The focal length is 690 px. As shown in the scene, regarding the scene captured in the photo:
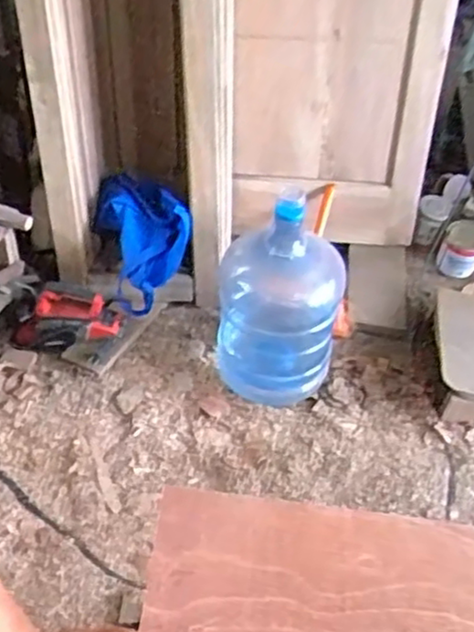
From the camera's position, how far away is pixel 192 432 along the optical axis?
1.588 meters

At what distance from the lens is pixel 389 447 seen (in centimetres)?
155.7

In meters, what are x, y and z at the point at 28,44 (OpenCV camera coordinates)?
(-0.468, -0.609, 1.566)

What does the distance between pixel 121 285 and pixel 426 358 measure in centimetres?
78.3

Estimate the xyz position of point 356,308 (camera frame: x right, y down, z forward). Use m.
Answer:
(0.310, -0.019, 1.808)

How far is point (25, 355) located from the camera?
1.753 m

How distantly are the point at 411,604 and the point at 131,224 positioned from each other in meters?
1.328

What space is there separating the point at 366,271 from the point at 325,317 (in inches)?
17.57

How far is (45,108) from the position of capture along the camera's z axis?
1.607m

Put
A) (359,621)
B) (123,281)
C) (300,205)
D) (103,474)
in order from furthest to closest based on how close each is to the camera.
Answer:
(123,281) → (103,474) → (300,205) → (359,621)

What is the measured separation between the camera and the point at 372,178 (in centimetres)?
175.9

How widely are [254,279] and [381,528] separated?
993mm

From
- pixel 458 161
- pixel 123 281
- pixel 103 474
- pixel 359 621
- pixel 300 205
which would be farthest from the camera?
pixel 458 161

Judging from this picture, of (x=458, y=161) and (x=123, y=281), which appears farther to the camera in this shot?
(x=458, y=161)

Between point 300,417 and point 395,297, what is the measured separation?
0.457 m

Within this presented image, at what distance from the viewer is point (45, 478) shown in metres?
1.510

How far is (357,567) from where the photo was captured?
0.550 meters

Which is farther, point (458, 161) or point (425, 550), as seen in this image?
point (458, 161)

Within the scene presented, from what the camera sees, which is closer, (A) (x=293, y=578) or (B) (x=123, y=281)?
(A) (x=293, y=578)

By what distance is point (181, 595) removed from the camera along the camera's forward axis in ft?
1.706

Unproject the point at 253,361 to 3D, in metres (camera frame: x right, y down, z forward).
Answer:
(0.037, 0.104, 1.576)

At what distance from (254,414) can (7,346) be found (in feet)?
2.206

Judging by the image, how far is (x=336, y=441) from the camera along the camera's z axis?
1570mm
